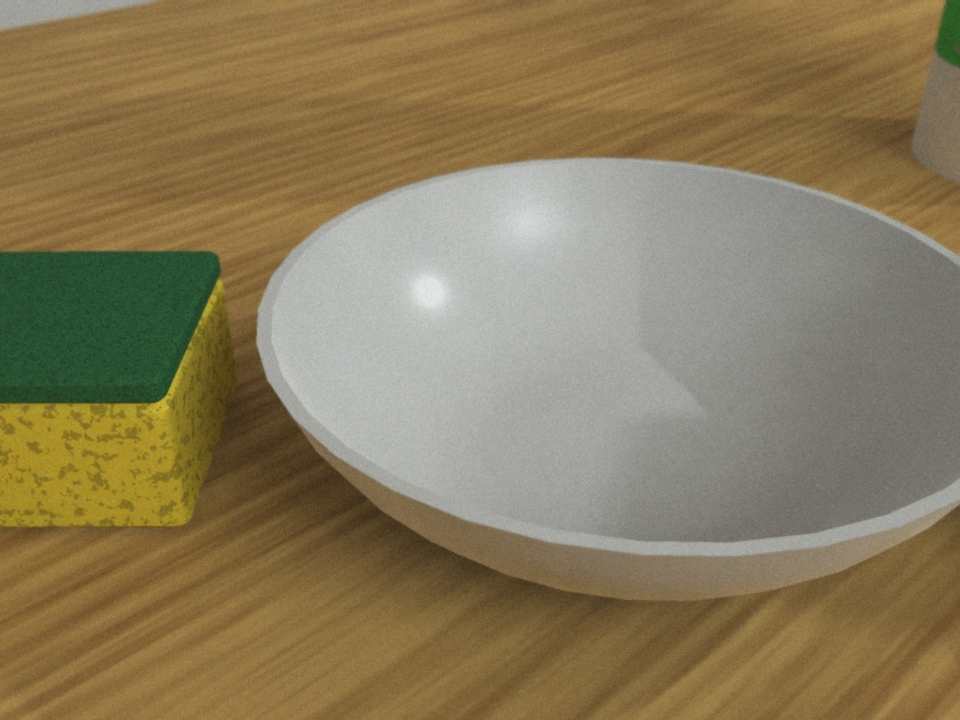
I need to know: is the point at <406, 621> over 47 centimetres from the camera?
No
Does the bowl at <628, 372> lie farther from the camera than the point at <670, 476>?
Yes
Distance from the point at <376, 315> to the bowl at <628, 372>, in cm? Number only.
6.8
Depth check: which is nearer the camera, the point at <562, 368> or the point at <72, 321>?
point at <72, 321>
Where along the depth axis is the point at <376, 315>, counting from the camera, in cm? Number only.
25.8
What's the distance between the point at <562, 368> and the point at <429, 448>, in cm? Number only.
5.0
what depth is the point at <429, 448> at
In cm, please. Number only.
24.0
